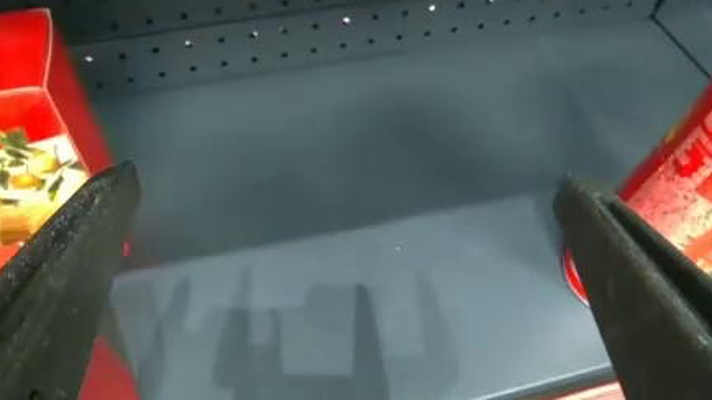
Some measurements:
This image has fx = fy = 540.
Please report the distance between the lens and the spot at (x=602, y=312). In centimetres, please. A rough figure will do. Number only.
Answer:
11
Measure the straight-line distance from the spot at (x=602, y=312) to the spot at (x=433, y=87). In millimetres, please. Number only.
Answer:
361
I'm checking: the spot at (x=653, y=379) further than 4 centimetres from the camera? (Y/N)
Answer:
Y
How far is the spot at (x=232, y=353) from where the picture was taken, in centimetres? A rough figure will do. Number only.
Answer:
31
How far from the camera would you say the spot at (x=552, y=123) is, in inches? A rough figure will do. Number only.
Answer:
18
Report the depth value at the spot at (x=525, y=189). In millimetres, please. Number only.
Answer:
402
